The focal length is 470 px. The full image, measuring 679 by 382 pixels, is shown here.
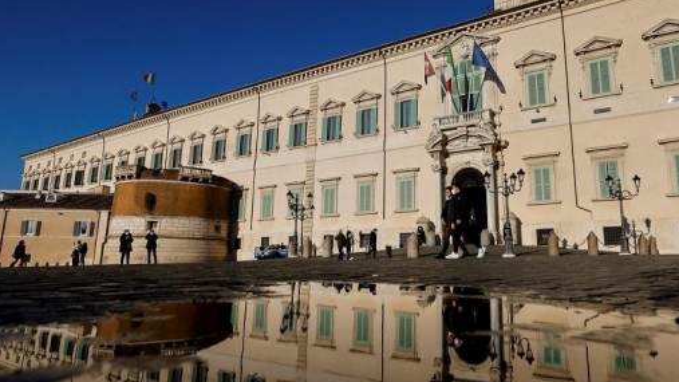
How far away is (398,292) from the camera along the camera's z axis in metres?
4.38

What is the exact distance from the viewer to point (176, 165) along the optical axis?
37.6 metres

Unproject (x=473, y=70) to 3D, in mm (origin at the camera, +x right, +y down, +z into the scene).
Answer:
(6671, -5981, 22623)

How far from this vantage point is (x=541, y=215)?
19.7 meters

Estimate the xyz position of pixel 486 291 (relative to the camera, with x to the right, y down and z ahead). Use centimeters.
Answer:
(135, 91, 431)

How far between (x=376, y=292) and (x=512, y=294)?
1.19 m

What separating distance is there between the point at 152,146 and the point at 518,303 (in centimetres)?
4034

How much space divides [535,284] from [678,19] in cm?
1805

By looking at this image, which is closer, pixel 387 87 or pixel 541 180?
pixel 541 180

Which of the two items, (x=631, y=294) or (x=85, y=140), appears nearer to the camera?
(x=631, y=294)

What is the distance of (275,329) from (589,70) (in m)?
20.8

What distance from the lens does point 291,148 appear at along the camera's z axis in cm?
2987

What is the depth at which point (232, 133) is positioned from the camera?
3376 centimetres

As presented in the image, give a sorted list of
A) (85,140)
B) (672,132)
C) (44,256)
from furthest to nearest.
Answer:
(85,140), (44,256), (672,132)

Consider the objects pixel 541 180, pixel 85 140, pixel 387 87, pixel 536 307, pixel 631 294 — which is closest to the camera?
pixel 536 307

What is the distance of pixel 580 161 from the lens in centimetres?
1881

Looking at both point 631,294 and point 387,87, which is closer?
point 631,294

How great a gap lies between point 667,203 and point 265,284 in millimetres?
17079

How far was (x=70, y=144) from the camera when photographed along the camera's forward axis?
51.2 m

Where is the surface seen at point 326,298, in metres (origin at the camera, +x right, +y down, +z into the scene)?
(-0.09, 0.86, 3.97)

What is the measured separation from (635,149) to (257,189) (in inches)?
855

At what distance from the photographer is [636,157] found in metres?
17.5

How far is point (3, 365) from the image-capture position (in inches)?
63.7
